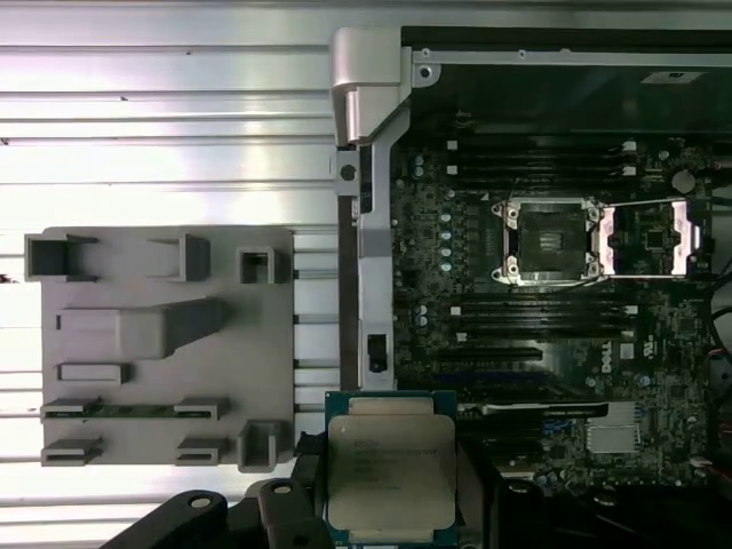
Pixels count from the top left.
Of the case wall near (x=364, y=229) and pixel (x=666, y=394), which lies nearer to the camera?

The case wall near (x=364, y=229).

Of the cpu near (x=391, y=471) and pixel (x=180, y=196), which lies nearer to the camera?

The cpu near (x=391, y=471).

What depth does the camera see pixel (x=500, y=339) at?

15.2 inches.

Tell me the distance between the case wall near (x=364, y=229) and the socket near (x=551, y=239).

8.3 inches.

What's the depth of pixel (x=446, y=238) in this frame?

14.8 inches.

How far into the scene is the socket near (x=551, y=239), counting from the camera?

15.1 inches.

